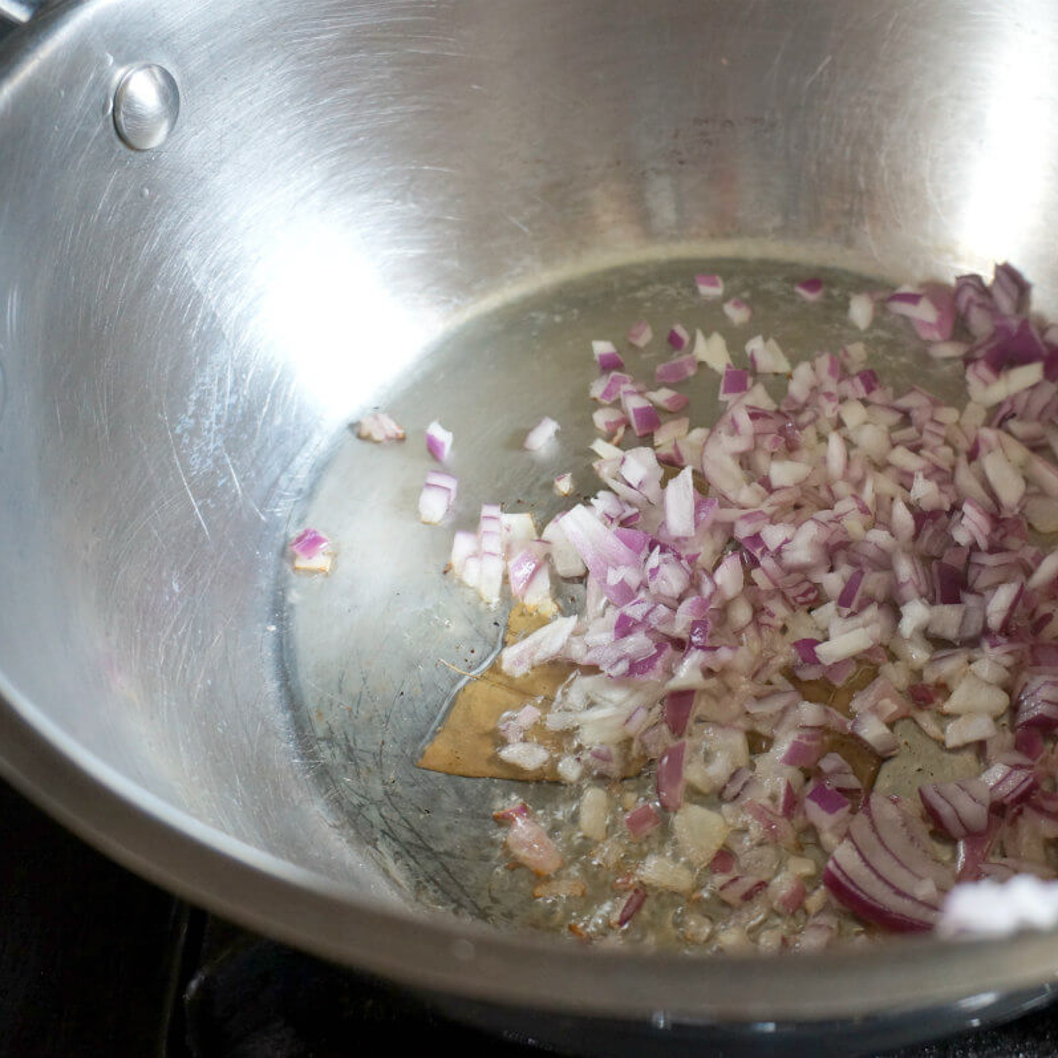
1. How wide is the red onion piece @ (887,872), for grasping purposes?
around 1.8 centimeters
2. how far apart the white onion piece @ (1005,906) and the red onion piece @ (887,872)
around 8.2 centimeters
